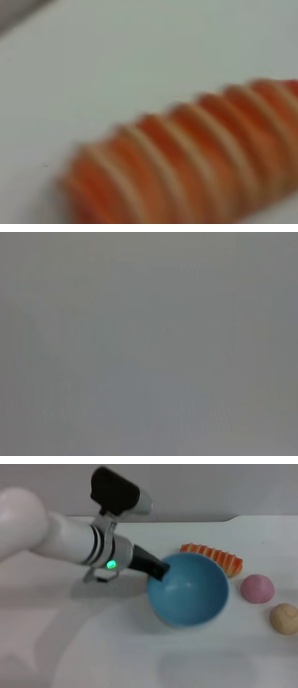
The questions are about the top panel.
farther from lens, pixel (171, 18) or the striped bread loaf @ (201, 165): pixel (171, 18)
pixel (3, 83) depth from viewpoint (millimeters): 370
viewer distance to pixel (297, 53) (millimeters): 420
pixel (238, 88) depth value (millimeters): 342
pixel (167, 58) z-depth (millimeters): 401
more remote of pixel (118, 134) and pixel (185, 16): pixel (185, 16)
